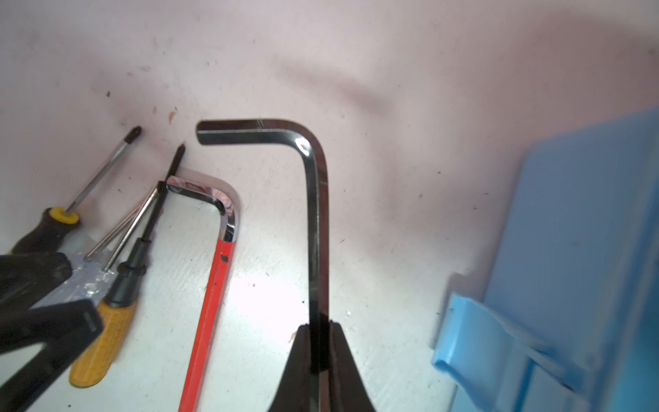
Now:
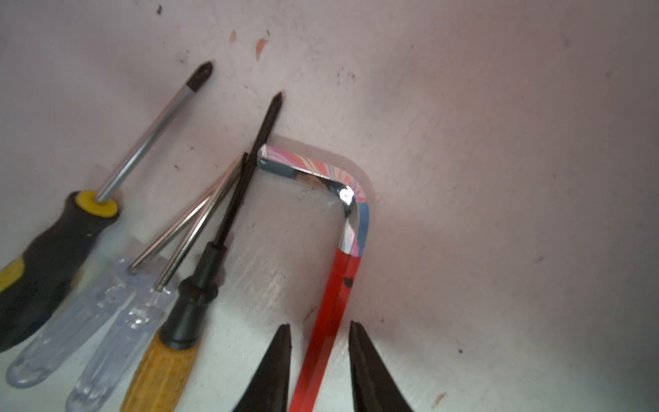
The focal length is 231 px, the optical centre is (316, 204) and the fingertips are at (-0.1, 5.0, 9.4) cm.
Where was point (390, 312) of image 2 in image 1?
[258, 278]
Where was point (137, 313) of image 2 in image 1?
[90, 287]
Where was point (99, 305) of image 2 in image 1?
[64, 282]
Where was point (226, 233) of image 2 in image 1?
[150, 231]
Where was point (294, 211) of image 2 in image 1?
[196, 216]
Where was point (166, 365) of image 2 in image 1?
[107, 318]
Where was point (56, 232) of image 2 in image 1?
[35, 234]
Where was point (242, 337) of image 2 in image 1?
[165, 303]
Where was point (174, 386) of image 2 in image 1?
[113, 332]
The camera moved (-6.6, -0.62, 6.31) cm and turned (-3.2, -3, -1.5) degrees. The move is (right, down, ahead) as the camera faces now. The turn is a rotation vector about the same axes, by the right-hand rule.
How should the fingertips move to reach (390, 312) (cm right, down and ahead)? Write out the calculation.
Same point in image 1: (258, 278)
Lens distortion: small
With the camera's turn undone = (258, 278) rotated by (3.2, 3, 1.5) degrees = (270, 262)
Shift in x = 270 − 390 = -120 px
Pixels from centre = 270 − 316 = -46 px
Depth = (focal length × move right − pixels from centre × move ahead) ÷ shift = (231 × (-6.6) − (-46) × 6.31) ÷ (-120) = (-1524.6 − (-290.26)) ÷ (-120) = -1234.34 ÷ (-120) = 10.3 cm
Right of the camera ≈ 3.3 cm
Down from the camera ≈ 4.4 cm
Offset = (right, down, depth) − fingertips = (3.3, 4.4, 10.3) − (-0.1, 5.0, 9.4) = (3.4, -0.6, 0.9) cm
Between the fingers? maybe
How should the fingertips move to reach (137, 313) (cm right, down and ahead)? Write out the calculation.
Same point in image 1: (90, 287)
Lens distortion: small
With the camera's turn undone = (90, 287) rotated by (3.2, 3, 1.5) degrees = (114, 264)
Shift in y = 264 − 313 = -49 px
Pixels from centre = 264 − 204 = 60 px
Depth = (focal length × move down − pixels from centre × move ahead) ÷ shift = (231 × (-0.62) − 60 × 6.31) ÷ (-49) = (-143.22 − 378.6) ÷ (-49) = -521.82 ÷ (-49) = 10.6 cm
Right of the camera ≈ -8.2 cm
Down from the camera ≈ 4.7 cm
Offset = (right, down, depth) − fingertips = (-8.2, 4.7, 10.6) − (-0.1, 5.0, 9.4) = (-8.1, -0.3, 1.2) cm
Between the fingers? no
